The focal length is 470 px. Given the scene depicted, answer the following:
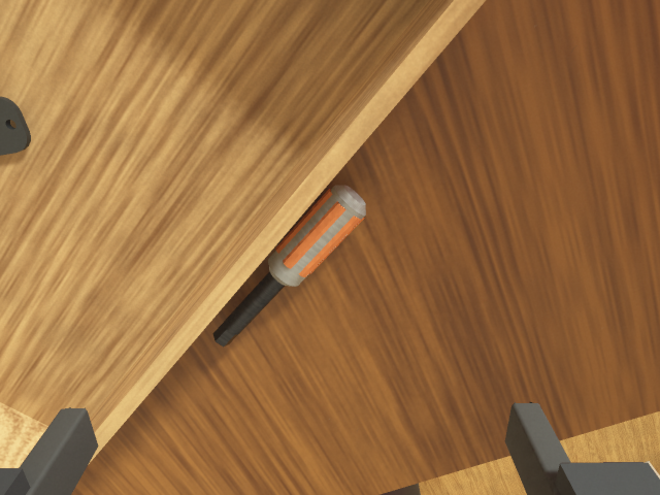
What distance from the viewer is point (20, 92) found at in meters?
0.185

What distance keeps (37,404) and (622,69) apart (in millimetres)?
323

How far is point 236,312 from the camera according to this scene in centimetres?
21.9

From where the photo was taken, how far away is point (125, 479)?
284mm

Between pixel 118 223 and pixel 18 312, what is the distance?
0.075 meters

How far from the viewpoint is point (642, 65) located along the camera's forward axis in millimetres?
186

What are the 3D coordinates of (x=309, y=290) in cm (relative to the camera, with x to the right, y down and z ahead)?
(-1.0, 2.1, 22.9)

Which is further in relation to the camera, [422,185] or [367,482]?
[367,482]

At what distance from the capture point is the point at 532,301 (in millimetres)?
233

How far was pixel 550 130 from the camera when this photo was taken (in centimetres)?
19.7

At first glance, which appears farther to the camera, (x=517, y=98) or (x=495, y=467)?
(x=495, y=467)

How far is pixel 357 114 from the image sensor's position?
0.148 meters

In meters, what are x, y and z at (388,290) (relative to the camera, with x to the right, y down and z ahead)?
(0.028, 0.021, 0.229)

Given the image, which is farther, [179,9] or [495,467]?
[495,467]

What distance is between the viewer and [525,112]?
7.61 inches

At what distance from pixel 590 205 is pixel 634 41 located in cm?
6.8

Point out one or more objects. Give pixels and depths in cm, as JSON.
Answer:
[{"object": "screwdriver", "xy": [299, 255], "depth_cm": 19.9}]

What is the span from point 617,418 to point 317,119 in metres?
0.238
